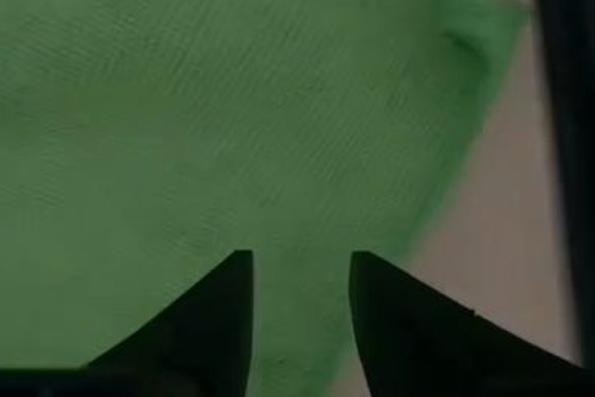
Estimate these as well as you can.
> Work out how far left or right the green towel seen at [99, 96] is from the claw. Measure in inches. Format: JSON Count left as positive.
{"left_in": 2.1}
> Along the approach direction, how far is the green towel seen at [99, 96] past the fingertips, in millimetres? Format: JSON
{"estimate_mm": 29}
